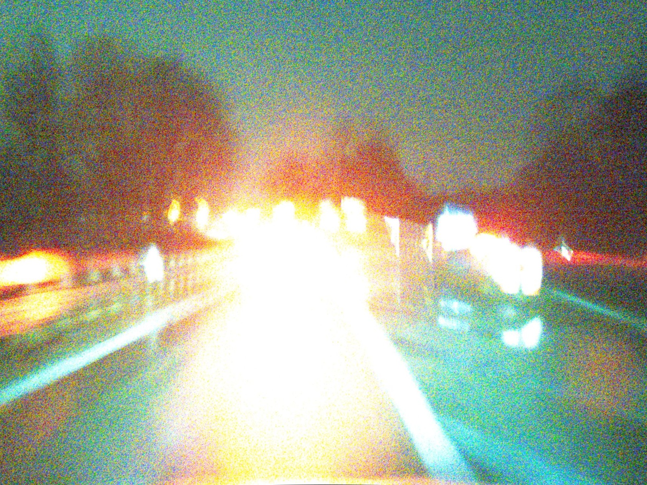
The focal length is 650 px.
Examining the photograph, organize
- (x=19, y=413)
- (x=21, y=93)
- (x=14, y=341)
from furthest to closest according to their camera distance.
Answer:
(x=21, y=93), (x=14, y=341), (x=19, y=413)

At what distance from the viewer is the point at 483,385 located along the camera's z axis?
696 centimetres

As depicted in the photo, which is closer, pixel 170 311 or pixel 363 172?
pixel 170 311

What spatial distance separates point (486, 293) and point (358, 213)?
42.0 meters

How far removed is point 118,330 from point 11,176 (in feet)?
91.8

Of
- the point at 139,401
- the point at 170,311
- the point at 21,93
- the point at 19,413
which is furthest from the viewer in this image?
the point at 21,93

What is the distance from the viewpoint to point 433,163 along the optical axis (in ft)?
107

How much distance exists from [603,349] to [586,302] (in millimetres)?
7584

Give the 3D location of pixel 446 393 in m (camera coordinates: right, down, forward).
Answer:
(1.25, 1.46, 6.65)

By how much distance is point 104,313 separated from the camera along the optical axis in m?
13.1

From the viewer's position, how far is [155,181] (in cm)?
3012

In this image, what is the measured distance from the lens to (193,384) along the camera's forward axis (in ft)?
23.1

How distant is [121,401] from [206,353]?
2780 mm

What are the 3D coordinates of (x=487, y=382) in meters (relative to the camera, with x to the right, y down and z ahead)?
(1.81, 1.48, 7.22)

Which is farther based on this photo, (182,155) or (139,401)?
(182,155)

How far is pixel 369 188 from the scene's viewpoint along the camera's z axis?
2725 inches

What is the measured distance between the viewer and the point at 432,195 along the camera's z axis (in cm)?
3273

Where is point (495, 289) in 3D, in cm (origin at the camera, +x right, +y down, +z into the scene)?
(548, 142, 2081)

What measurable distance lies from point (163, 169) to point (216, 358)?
23593mm

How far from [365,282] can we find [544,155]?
148ft

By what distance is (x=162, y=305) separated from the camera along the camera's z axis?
1464 centimetres

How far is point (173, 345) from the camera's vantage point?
9496mm

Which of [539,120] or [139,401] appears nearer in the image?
[139,401]
